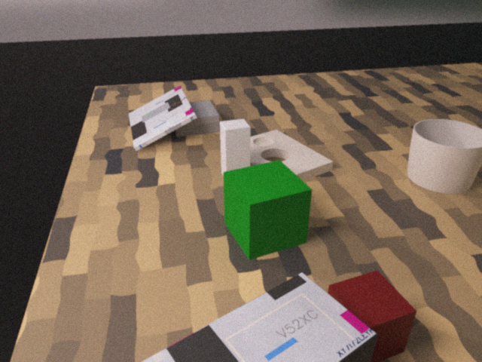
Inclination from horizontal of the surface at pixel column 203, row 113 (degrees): 1
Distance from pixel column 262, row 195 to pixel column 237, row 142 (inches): 5
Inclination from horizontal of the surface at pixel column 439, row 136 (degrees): 86
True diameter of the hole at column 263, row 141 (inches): 1
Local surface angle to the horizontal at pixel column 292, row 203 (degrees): 90
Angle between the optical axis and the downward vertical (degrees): 59
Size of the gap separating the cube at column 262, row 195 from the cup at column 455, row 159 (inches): 6
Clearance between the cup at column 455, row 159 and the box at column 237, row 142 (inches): 7
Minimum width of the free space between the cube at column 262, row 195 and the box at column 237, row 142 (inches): 3
